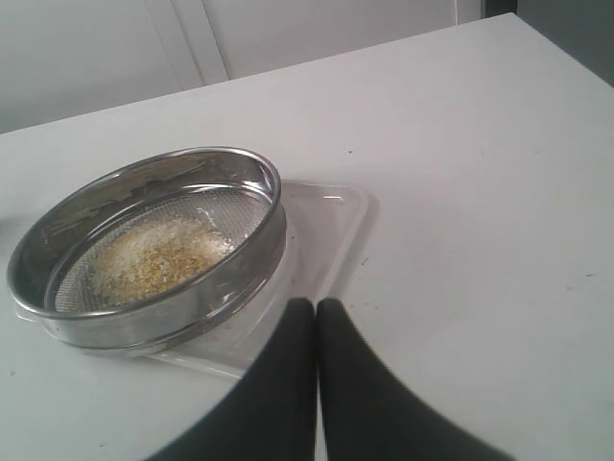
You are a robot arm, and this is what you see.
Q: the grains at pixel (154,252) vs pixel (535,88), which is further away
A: Pixel (535,88)
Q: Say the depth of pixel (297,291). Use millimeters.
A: Around 334 mm
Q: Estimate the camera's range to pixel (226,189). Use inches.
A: Around 17.6 in
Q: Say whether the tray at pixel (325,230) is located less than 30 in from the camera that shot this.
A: Yes
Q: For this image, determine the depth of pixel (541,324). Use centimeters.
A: Around 27.4 cm
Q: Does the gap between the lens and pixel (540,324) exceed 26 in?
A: No
